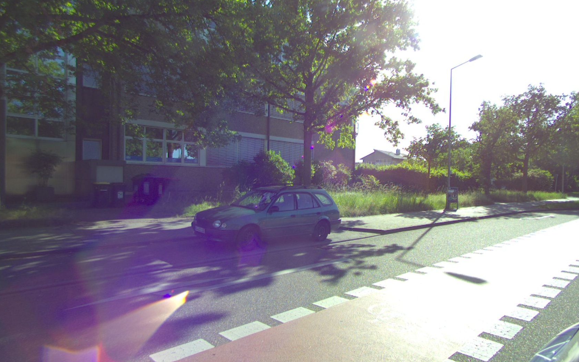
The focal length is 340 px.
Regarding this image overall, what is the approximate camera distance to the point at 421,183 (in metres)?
28.5

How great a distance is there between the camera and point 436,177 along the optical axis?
1169 inches

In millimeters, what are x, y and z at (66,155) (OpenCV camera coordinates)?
(-10927, -1188, 16308)

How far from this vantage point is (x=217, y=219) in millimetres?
7535

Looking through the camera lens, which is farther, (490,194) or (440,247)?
(490,194)

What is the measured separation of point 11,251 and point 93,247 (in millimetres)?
1394

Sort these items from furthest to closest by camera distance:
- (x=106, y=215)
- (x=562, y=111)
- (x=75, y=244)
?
1. (x=562, y=111)
2. (x=106, y=215)
3. (x=75, y=244)

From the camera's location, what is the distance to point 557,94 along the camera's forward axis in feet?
120

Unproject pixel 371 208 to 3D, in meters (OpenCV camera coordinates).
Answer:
(3.83, 1.23, 16.28)

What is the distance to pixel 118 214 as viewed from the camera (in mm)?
11571

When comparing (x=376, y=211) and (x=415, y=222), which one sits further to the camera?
(x=376, y=211)

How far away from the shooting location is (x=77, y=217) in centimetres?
1056

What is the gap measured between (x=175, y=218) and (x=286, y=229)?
488 centimetres

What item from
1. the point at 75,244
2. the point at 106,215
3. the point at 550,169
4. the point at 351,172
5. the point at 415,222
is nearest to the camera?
the point at 75,244

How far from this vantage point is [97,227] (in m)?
8.88

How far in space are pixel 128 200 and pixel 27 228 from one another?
8763 mm

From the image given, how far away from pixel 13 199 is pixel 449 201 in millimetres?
22679

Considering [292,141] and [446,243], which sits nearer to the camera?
[446,243]

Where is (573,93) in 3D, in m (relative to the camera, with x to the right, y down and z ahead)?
(26.16, -7.72, 33.23)

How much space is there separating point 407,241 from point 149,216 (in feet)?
27.4

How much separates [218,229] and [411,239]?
5603mm

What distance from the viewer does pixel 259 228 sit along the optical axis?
7.95 metres

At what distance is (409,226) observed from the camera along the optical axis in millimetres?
12244
